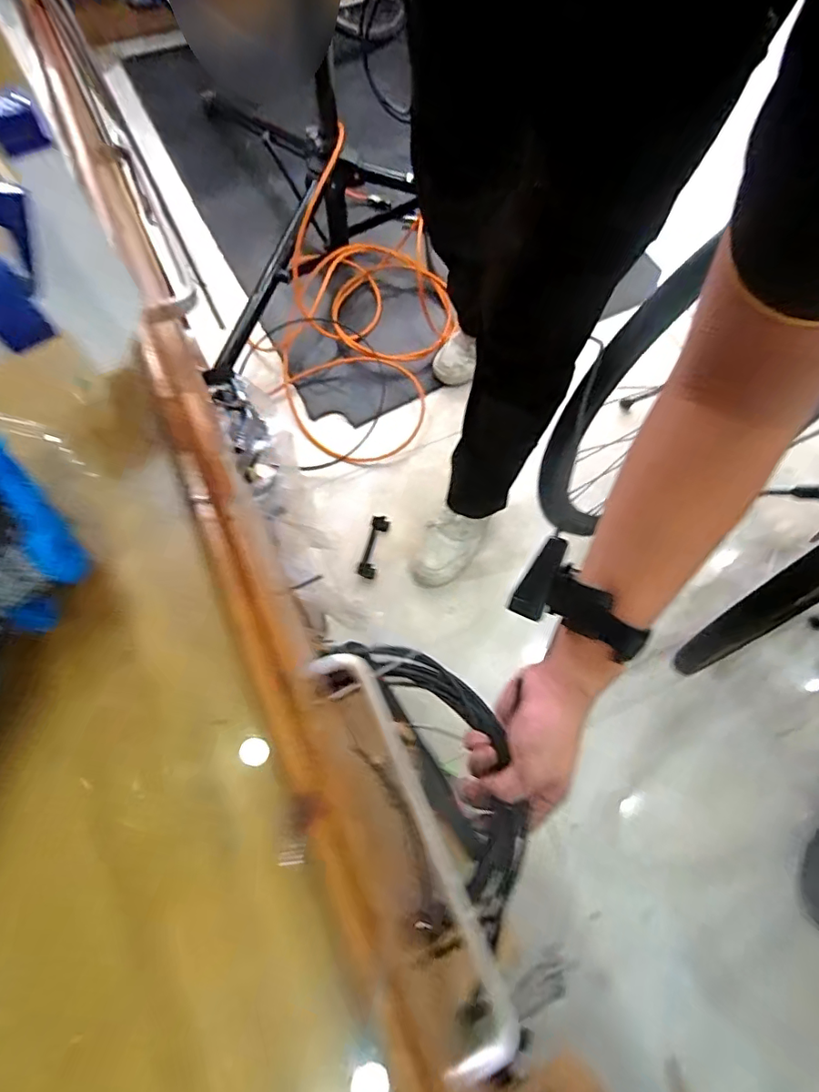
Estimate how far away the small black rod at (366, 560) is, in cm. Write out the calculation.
Edges: (382, 515), (364, 580)
True size ≈ 13.4 cm
Size in pixels = √((382 − 364)² + (580 − 515)²) = 67 px
Focal length ≈ 520 px
Distance from the camera = focal length × true size ÷ size in pixels = 520 × 13.4 ÷ 67 = 104.0 cm
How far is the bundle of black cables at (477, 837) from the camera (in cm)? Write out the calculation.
Edges: (325, 649), (498, 945)
True size ≈ 27.5 cm
Size in pixels = √((498 − 325)² + (945 − 649)²) = 343 px
Distance from the camera = focal length × true size ÷ size in pixels = 520 × 27.5 ÷ 343 = 41.7 cm
